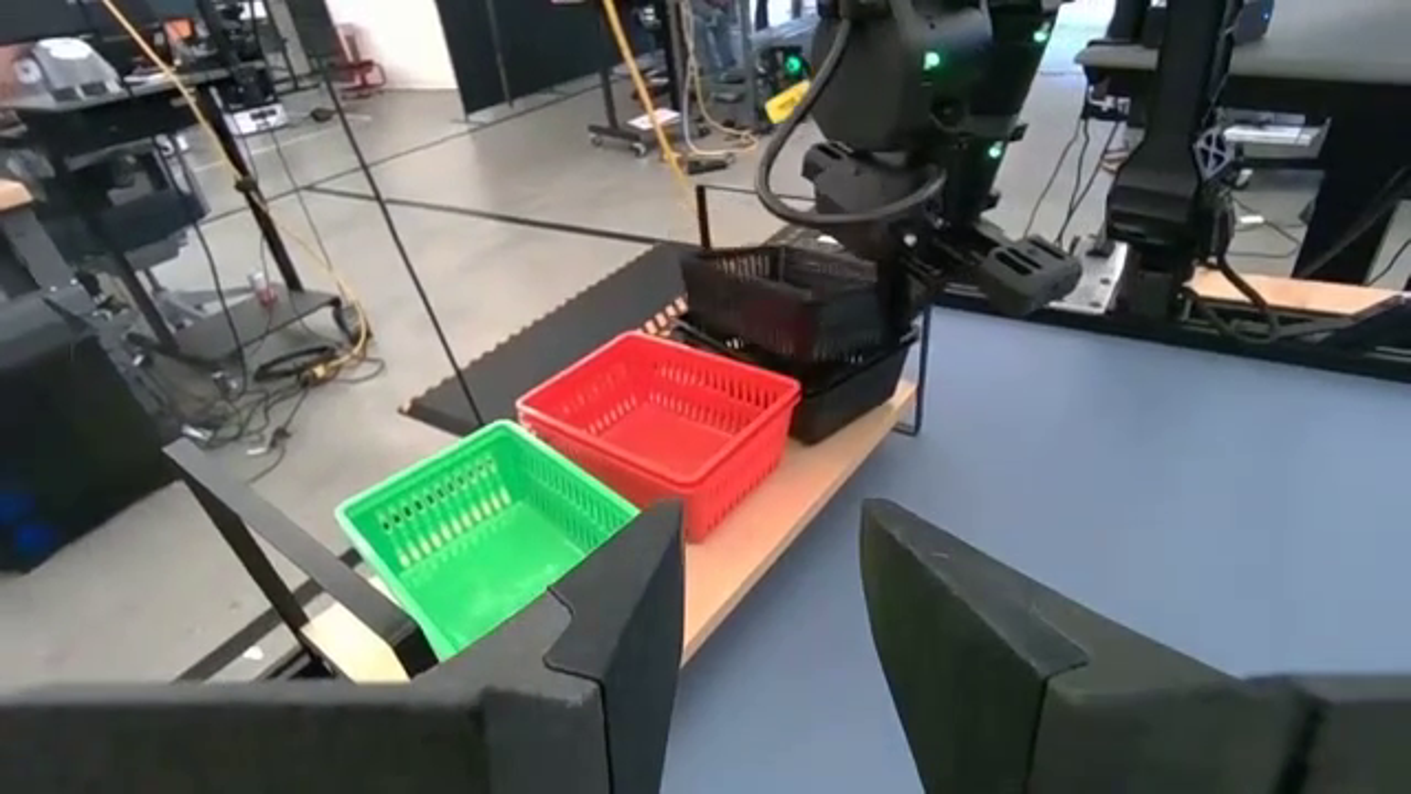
How distant is the red basket seen at (664, 415) from the black basket seen at (777, 296), in centimetres? A rough figure will do. Leave out the unit.
Answer: 13
Tell me how long the black basket seen at (777, 296) is, end to end. In centimetres, please. A rough figure will do. Leave out the unit.
Answer: 14
Which is further off, the red basket seen at (664, 415) or the green basket seen at (492, 517)?
Answer: red basket
How far off is the black basket seen at (777, 296) from whoever took this picture, in centimetres? A rough figure will do. Leave out the unit.
Answer: 45
